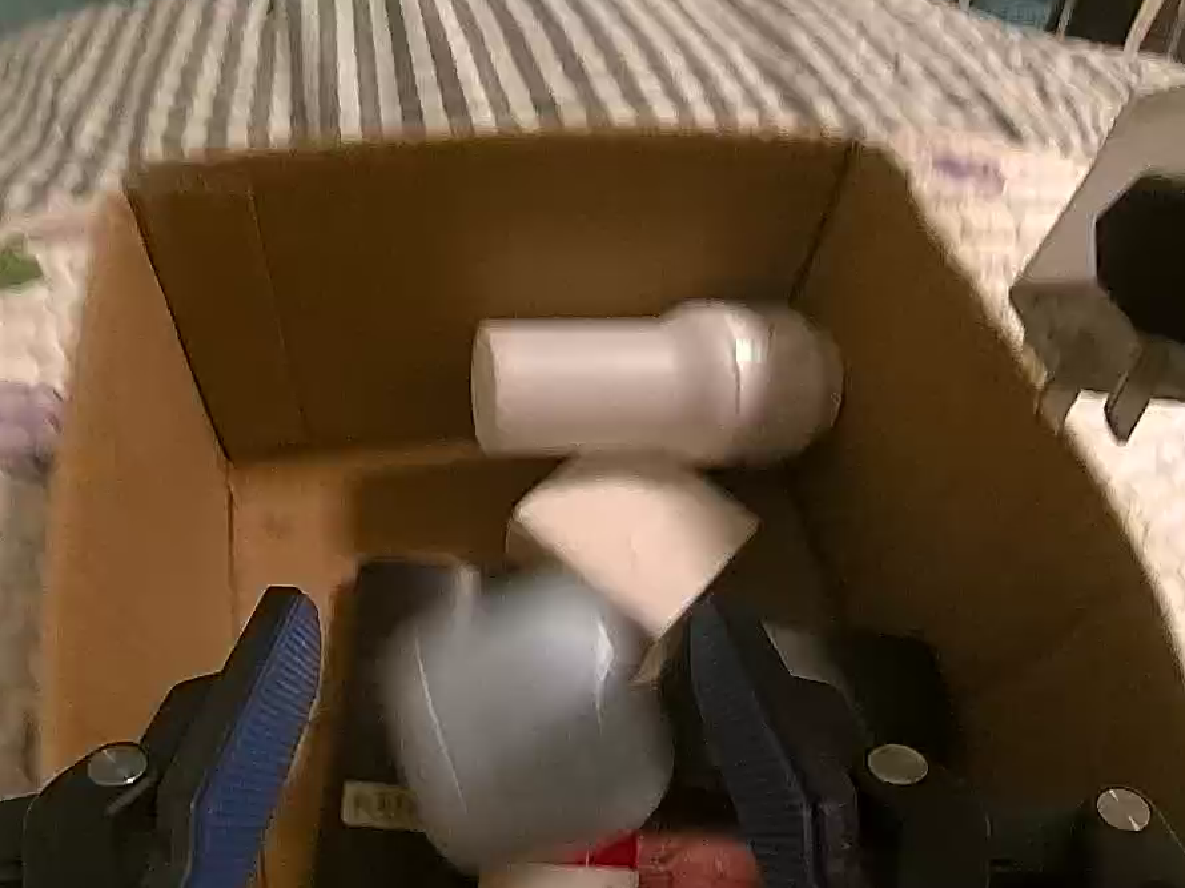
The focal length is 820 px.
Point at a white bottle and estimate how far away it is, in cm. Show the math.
Location: (706, 385)
Edge pixels: (656, 318), (656, 453)
Size in the image = 453 - 318 = 135 px
Real size ≈ 3.4 cm
Distance from the camera = focal length × real size / size in the image = 820 × 3.4 / 135 = 20.7 cm
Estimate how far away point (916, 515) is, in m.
0.180
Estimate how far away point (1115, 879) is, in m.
0.050
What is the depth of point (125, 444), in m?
0.146
